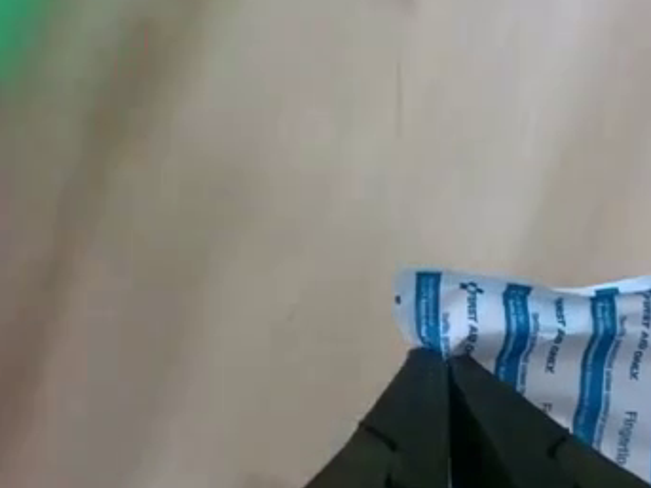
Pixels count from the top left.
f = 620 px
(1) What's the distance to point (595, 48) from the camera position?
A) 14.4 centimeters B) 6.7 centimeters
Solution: A)
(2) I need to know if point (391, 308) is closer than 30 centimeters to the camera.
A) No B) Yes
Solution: B)
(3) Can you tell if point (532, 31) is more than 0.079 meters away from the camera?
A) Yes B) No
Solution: A)
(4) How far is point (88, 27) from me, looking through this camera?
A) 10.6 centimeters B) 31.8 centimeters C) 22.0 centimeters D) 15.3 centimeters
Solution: D)
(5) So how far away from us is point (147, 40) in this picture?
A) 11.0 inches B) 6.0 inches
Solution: B)
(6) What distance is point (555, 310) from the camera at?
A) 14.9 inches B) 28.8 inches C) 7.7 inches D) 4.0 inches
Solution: D)
